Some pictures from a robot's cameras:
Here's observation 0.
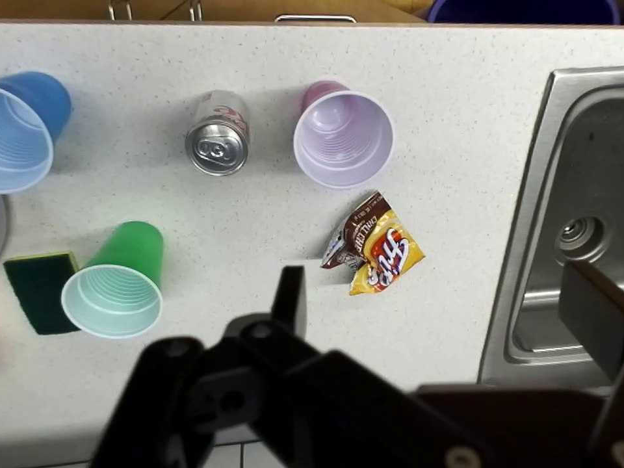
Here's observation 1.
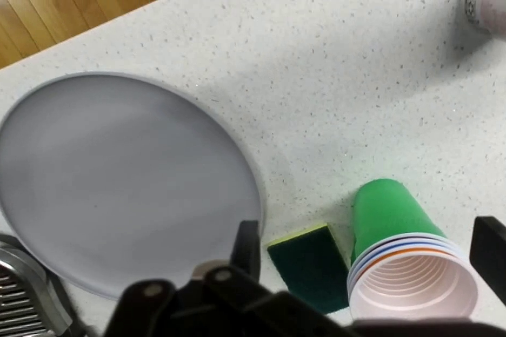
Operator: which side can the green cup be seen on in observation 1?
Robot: right
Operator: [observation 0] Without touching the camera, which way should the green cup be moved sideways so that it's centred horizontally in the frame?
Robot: right
